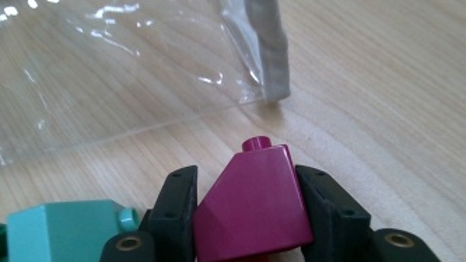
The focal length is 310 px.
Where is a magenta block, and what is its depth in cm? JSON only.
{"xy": [251, 216], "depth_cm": 8.2}
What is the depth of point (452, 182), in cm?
12.1
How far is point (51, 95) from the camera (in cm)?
14.8
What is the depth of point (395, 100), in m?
0.13
